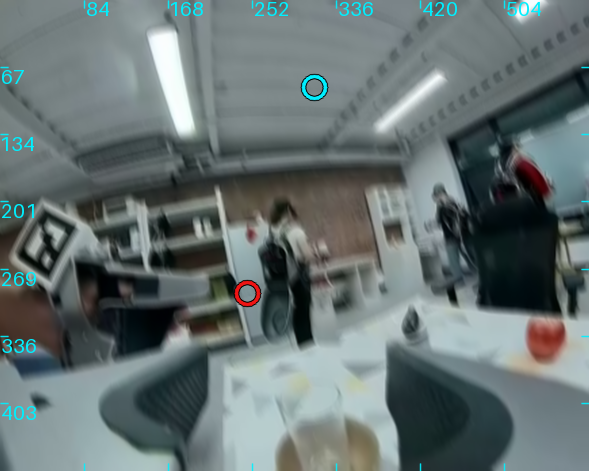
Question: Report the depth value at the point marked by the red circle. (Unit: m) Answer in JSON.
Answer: {"answer_m": 2.45}

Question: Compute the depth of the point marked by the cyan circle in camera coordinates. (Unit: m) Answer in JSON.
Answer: {"answer_m": 2.19}

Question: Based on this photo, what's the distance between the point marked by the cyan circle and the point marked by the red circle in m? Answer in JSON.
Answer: {"answer_m": 2.65}

